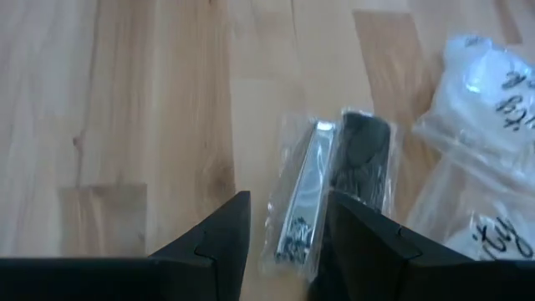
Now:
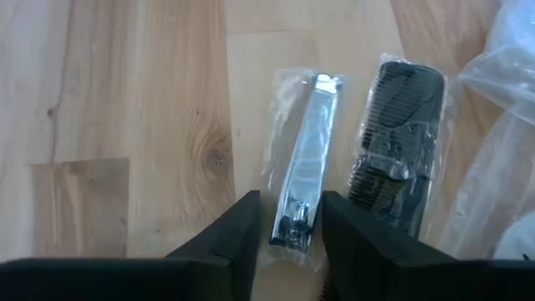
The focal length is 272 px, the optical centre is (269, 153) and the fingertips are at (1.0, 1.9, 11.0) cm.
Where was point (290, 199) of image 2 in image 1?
[293, 222]
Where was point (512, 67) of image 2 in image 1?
[449, 124]
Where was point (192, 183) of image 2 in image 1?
[200, 206]
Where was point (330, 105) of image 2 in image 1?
[328, 146]
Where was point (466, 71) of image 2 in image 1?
[417, 124]
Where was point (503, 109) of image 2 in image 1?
[442, 153]
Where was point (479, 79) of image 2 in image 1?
[426, 131]
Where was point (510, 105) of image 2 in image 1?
[447, 152]
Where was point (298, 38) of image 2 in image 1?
[289, 86]
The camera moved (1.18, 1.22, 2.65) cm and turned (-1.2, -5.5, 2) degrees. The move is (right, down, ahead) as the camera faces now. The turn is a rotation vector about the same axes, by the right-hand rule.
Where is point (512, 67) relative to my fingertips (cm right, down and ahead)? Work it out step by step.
In image 1: (449, 124)
Lens distortion: small
Without the rotation = (449, 124) rotated by (1.2, 5.5, -2) degrees = (488, 109)
Parallax in y = 109 - 67 = 42 px
Pixels from centre = 109 - 153 = -44 px
Depth = (focal length * move down - pixels from centre * move ahead) / parallax = (272 * 1.22 - (-44) * 2.65) / 42 = (331.84 - (-116.6)) / 42 = 448.44 / 42 = 10.7 cm
Right of the camera = (x - centre x) * depth / focal length = (512 - 269) * 10.7 / 272 = 9.6 cm
Down from the camera = (y - centre y) * depth / focal length = (67 - 153) * 10.7 / 272 = -3.4 cm
Offset = (right, down, depth) - fingertips = (9.6, -3.4, 10.7) - (1.0, 1.9, 11.0) = (8.6, -5.3, -0.3) cm
Between the fingers? no
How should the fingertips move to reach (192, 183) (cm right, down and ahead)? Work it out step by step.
In image 1: (200, 206)
Lens distortion: small
Without the rotation = (200, 206) rotated by (1.2, 5.5, -2) degrees = (229, 201)
Parallax in x = 229 - 192 = 37 px
Pixels from centre = 229 - 269 = -40 px
Depth = (focal length * move right - pixels from centre * move ahead) / parallax = (272 * 1.18 - (-40) * 2.65) / 37 = (320.96 - (-106)) / 37 = 426.96 / 37 = 11.5 cm
Right of the camera = (x - centre x) * depth / focal length = (192 - 269) * 11.5 / 272 = -3.3 cm
Down from the camera = (y - centre y) * depth / focal length = (183 - 153) * 11.5 / 272 = 1.3 cm
Offset = (right, down, depth) - fingertips = (-3.3, 1.3, 11.5) - (1.0, 1.9, 11.0) = (-4.3, -0.6, 0.5) cm
Between the fingers? maybe
